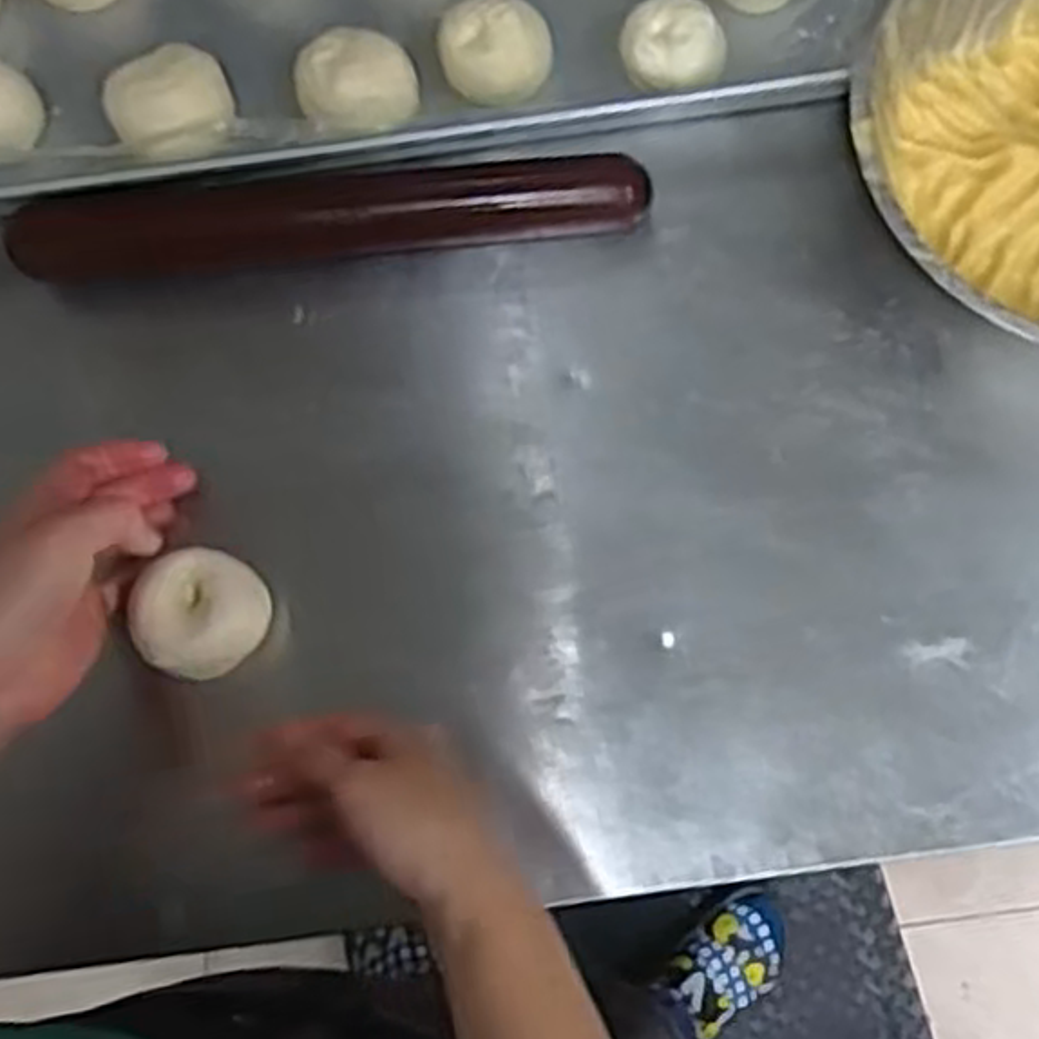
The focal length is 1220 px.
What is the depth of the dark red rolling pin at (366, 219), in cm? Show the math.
Edge pixels: (3, 247), (651, 186)
True span ≈ 34.1 cm
Apparent span = √((651 - 3)² + (247 - 186)²) = 651 px
Distance from the camera = focal length · true span / apparent span = 1220 · 34.1 / 651 = 63.9 cm
